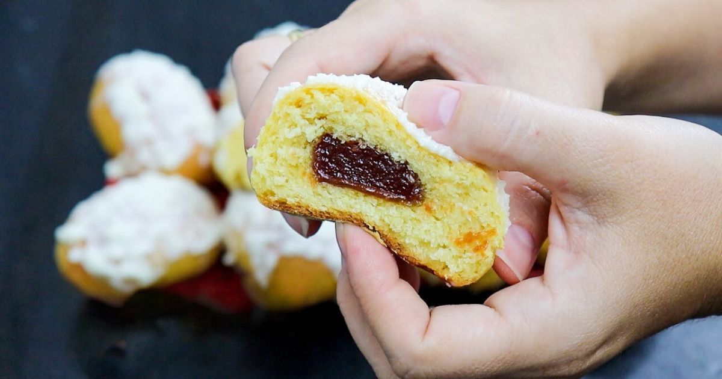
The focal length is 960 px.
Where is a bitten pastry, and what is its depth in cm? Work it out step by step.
Location: (379, 176)
Edge pixels: (271, 113), (501, 245)
Size in pixels = sqrt((501 - 271)^2 + (245 - 113)^2) = 265 px
Actual size: about 6.8 cm
Distance = focal length * actual size / size in pixels = 960 * 6.8 / 265 = 24.6 cm
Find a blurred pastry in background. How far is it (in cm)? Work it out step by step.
Location: (138, 237)
Edge pixels: (56, 261), (218, 210)
Size in pixels = sqrt((218 - 56)^2 + (261 - 210)^2) = 170 px
Actual size: about 6.2 cm
Distance = focal length * actual size / size in pixels = 960 * 6.2 / 170 = 35.0 cm
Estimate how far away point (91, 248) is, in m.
0.34
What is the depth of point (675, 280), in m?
0.25
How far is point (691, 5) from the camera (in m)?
0.30
